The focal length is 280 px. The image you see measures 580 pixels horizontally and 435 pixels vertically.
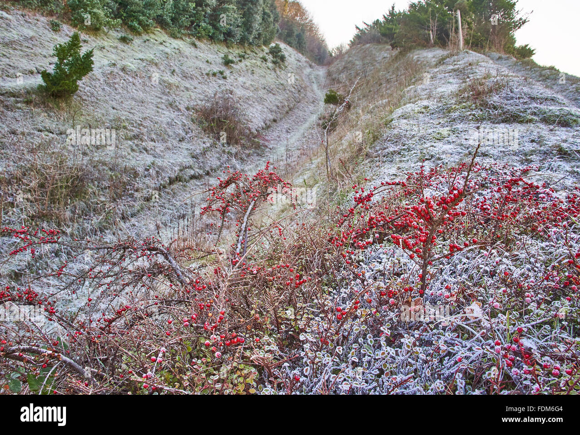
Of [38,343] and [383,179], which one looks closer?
[38,343]

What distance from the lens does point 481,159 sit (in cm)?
433

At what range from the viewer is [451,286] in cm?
200

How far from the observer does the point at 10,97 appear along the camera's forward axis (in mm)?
6364

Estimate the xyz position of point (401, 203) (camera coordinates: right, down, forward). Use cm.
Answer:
(136, -17, 347)

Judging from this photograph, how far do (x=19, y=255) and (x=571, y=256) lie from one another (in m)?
6.76

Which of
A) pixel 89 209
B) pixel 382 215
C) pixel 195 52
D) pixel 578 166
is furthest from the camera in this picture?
pixel 195 52

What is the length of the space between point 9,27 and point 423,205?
453 inches

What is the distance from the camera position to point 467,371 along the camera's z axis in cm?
154

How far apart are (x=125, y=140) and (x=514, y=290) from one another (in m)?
8.44

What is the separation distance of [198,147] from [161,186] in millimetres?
2219

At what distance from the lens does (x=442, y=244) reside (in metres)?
2.58

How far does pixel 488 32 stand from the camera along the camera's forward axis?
14.1 m

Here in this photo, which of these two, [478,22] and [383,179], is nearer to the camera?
[383,179]

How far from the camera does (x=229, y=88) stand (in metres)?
12.5

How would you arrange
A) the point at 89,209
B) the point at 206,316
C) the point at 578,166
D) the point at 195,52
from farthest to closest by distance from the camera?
the point at 195,52 > the point at 89,209 > the point at 578,166 > the point at 206,316

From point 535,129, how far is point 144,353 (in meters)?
6.52

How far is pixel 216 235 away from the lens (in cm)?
558

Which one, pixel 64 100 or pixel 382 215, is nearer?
pixel 382 215

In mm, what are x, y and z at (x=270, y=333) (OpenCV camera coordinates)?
(-136, 811, 1997)

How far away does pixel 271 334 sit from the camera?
199 cm

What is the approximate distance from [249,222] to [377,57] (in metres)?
20.8

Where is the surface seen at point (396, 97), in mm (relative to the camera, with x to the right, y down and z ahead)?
(3392, -3800, 9021)
